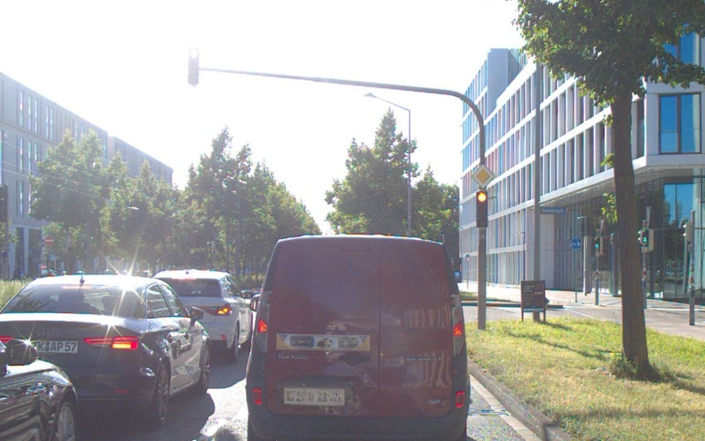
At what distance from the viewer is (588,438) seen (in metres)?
8.54

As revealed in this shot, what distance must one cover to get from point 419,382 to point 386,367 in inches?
12.5

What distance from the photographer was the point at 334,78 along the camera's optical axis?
78.1 ft

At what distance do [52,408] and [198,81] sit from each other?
697 inches

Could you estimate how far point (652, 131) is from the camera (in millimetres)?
49341

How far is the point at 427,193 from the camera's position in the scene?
66.9 meters

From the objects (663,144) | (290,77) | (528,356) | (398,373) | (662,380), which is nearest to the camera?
(398,373)

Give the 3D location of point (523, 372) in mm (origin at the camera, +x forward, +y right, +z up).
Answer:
(13318, 2312, -1954)

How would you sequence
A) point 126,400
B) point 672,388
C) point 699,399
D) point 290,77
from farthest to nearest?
point 290,77 > point 672,388 > point 699,399 > point 126,400

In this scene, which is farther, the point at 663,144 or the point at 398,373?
the point at 663,144

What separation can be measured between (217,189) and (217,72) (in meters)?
44.3

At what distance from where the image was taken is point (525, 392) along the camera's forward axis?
11534 mm

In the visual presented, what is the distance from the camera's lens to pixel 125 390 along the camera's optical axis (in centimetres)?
893

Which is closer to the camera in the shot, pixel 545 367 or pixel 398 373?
pixel 398 373

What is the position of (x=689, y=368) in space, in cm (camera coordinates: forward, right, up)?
(1518, 522, -218)

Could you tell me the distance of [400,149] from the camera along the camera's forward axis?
6838 centimetres

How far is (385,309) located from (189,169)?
210 ft

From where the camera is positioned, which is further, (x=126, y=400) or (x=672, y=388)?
(x=672, y=388)

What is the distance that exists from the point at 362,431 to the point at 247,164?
6259 centimetres

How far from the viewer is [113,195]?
264 ft

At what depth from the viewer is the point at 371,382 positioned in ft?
24.2

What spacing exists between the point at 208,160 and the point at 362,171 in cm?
1093

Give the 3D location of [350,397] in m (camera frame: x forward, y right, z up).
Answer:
(7.41, -0.02, -1.26)
